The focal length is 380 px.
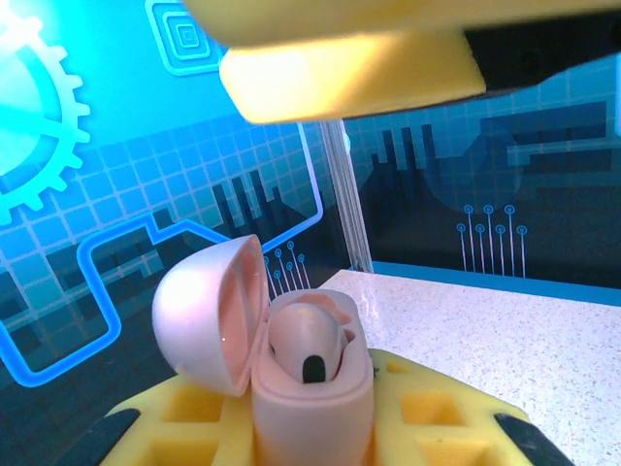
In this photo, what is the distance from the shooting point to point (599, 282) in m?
0.622

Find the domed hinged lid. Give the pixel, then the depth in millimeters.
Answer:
(206,318), 56 millimeters

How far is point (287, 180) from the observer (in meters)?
0.773

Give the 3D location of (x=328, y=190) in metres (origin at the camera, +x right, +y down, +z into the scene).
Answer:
(0.041, -0.095, 0.866)

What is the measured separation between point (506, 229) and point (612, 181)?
0.175m

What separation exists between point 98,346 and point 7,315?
11.7 cm

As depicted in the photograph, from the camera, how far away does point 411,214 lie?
2.660 feet

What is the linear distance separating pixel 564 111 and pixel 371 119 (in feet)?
1.121

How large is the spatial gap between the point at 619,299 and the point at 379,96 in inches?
27.24

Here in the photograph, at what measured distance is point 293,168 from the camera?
78.3 cm

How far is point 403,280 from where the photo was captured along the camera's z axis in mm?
791

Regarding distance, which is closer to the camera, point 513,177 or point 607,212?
point 607,212

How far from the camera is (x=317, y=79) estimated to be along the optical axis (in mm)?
85

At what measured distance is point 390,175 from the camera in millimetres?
805

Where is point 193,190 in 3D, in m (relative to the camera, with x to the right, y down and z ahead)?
(-0.193, -0.069, 0.622)

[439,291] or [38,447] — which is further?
[439,291]

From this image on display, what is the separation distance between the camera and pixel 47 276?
47.6 cm

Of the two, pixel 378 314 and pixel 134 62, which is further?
pixel 378 314
